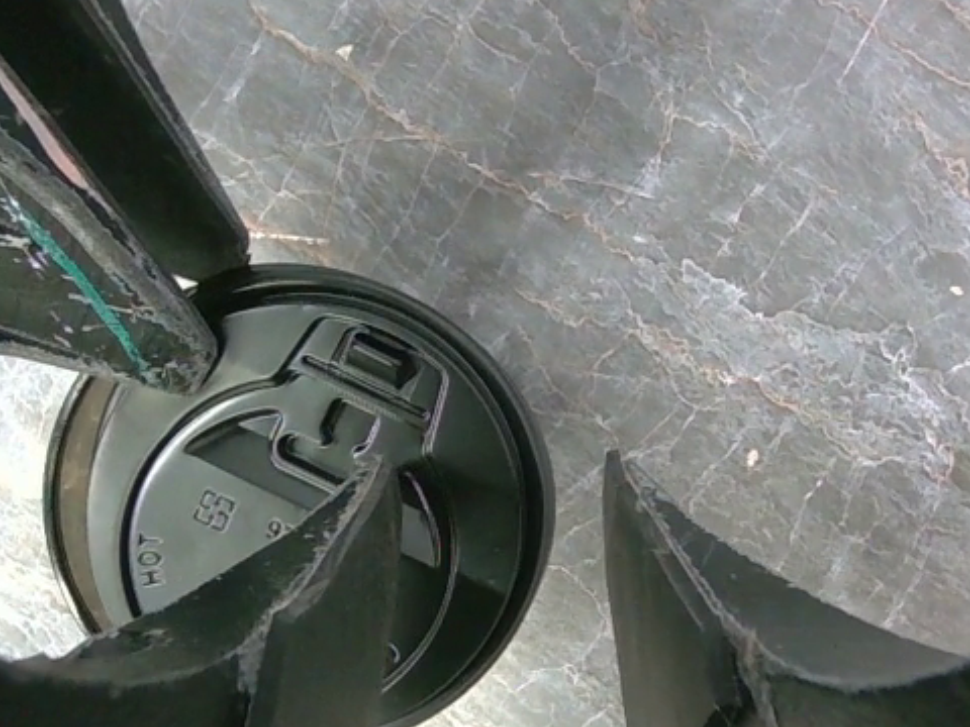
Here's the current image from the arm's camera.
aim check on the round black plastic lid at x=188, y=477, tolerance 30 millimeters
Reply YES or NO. NO.
